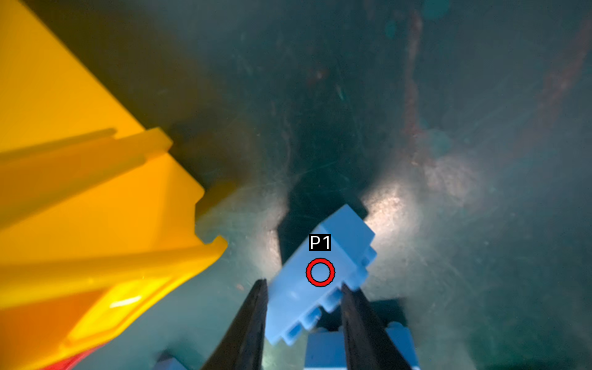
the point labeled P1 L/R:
Right
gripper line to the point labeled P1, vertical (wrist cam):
10mm up
